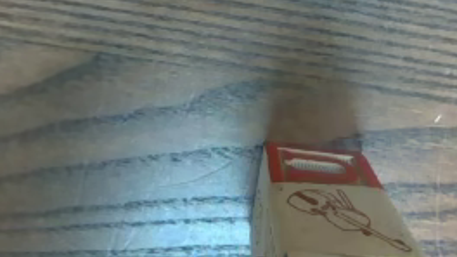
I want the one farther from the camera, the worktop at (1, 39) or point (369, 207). The worktop at (1, 39).
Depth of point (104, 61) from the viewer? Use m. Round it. ~0.16 m.
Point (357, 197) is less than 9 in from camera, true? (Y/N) Y.
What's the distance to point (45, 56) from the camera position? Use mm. ~157 mm.
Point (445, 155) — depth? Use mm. ~169 mm.
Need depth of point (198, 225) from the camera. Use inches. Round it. ~7 in.
